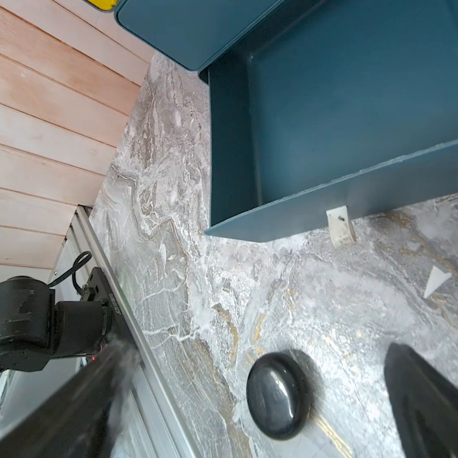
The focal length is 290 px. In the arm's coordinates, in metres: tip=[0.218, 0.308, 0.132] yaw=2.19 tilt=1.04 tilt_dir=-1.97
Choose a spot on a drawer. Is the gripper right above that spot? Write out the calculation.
Drawer: at (178, 9)
Where the gripper would land: (392, 338)
Gap right in the picture ≈ -0.072 m
Gap up in the picture ≈ 0.199 m
Picture right, in the arm's axes = (cos(yaw), sin(yaw)) = (cos(2.19), sin(2.19)) = (-0.580, 0.814)
Picture up, in the arm's axes = (-sin(yaw), cos(yaw)) = (-0.814, -0.580)
Move = gap right · picture right + gap up · picture up = -0.072 · (-0.580, 0.814) + 0.199 · (-0.814, -0.580) = (-0.120, -0.174) m
Goal = tip + move = (0.218, 0.308) + (-0.120, -0.174) = (0.098, 0.134) m
Length of the move = √((-0.120)² + (-0.174)²) = 0.211 m
Lined up (within 0.02 m)? 0.211 ≥ 0.02, so no
